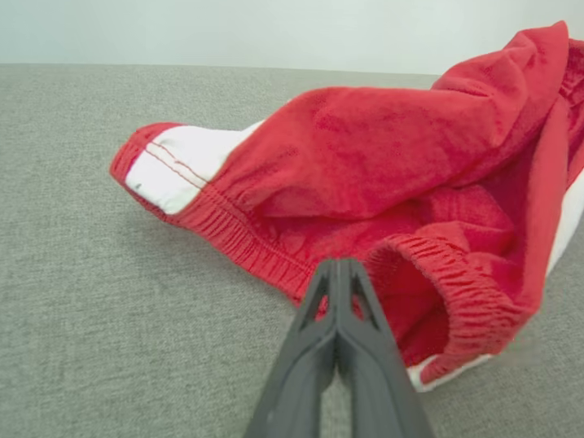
<question>What's the z-distance of the surface at (x=555, y=358) from the camera?</question>
<answer>about 16.2 cm</answer>
<question>Can you tell me which is farther away, the elastic waistband seen at (x=461, y=308) or the surface at (x=140, y=253)?</question>
<answer>the surface at (x=140, y=253)</answer>
<question>Does the surface at (x=570, y=308) fall at a range of less than 40 cm from the camera?</question>
<answer>yep</answer>
<question>depth from camera for the surface at (x=371, y=37)</question>
<answer>about 59.4 cm</answer>
<question>Work out how far the surface at (x=128, y=405) is from the camera's viewpoint.</question>
<answer>about 13.0 cm</answer>
